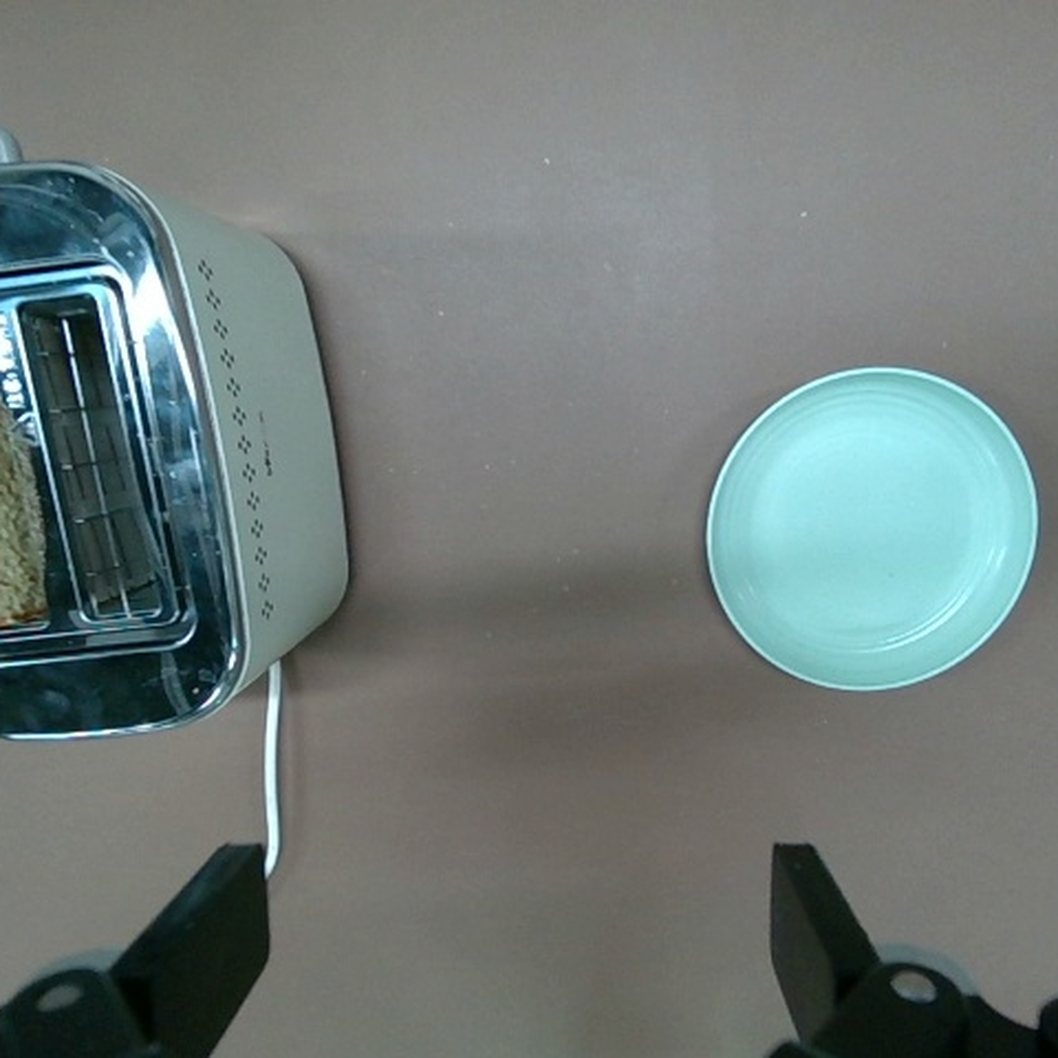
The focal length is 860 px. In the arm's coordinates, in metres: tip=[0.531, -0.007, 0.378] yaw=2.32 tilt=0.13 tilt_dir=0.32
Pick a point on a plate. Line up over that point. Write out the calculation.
Plate: at (873, 505)
Where the gripper would land: (592, 512)
Offset right in the image ≈ 0.176 m
Offset up in the image ≈ 0.003 m
Image right, in the arm's axes = (cos(yaw), sin(yaw)) = (cos(2.32), sin(2.32)) = (-0.681, 0.732)
Image up, in the arm's axes = (-sin(yaw), cos(yaw)) = (-0.732, -0.681)
Move = offset right * image right + offset up * image up = 0.176 * (-0.681, 0.732) + 0.003 * (-0.732, -0.681) = (-0.122, 0.127) m
Goal = tip + move = (0.531, -0.007) + (-0.122, 0.127) = (0.409, 0.120) m
Distance to move = sqrt((-0.122)^2 + 0.127^2) = 0.176 m
Lined up before the move (within 0.02 m)? 0.176 >= 0.02, so no
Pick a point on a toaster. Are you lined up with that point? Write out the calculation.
Toaster: at (139, 329)
Where the gripper would land: (592, 512)
Offset right in the image ≈ -0.179 m
Offset up in the image ≈ 0.112 m
Image right, in the arm's axes = (cos(yaw), sin(yaw)) = (cos(2.32), sin(2.32)) = (-0.681, 0.732)
Image up, in the arm's axes = (-sin(yaw), cos(yaw)) = (-0.732, -0.681)
Move = offset right * image right + offset up * image up = -0.179 * (-0.681, 0.732) + 0.112 * (-0.732, -0.681) = (0.040, -0.207) m
Goal = tip + move = (0.531, -0.007) + (0.040, -0.207) = (0.571, -0.214) m
Distance to move = sqrt(0.040^2 + (-0.207)^2) = 0.211 m
Lined up (within 0.02 m)? 0.211 >= 0.02, so no
